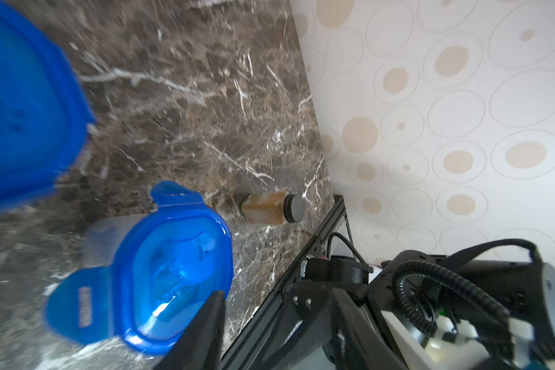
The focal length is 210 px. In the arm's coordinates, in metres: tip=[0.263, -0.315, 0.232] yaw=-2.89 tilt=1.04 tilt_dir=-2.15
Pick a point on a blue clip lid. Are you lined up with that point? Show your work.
Blue clip lid: pixel (169, 272)
Where the gripper would land if lowered vertically: (191, 275)
Gap right in the image ≈ -0.013 m
Gap up in the image ≈ 0.004 m
Image right, in the arm's axes = (cos(yaw), sin(yaw)) = (cos(-2.89), sin(-2.89)) = (-0.969, -0.249)
Image up, in the arm's axes = (-sin(yaw), cos(yaw)) = (0.249, -0.969)
Move = gap right × image right + gap up × image up = -0.013 × (-0.969, -0.249) + 0.004 × (0.249, -0.969) = (0.014, -0.001) m
Goal = tip + move = (0.263, -0.315) + (0.014, -0.001) = (0.277, -0.316) m
Distance to move = √(0.014² + (-0.001)²) = 0.014 m
Lined up (within 0.02 m)? 0.014 < 0.02, so yes
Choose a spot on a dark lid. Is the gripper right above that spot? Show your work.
Dark lid: pixel (297, 208)
Where the gripper would land if lowered vertically: (191, 275)
Gap right in the image ≈ 0.192 m
Gap up in the image ≈ 0.050 m
Image right, in the arm's axes = (cos(yaw), sin(yaw)) = (cos(-2.89), sin(-2.89)) = (-0.969, -0.249)
Image up, in the arm's axes = (-sin(yaw), cos(yaw)) = (0.249, -0.969)
Move = gap right × image right + gap up × image up = 0.192 × (-0.969, -0.249) + 0.050 × (0.249, -0.969) = (-0.174, -0.096) m
Goal = tip + move = (0.263, -0.315) + (-0.174, -0.096) = (0.089, -0.411) m
Distance to move = √((-0.174)² + (-0.096)²) = 0.199 m
Lined up (within 0.02 m)? 0.199 ≥ 0.02, so no
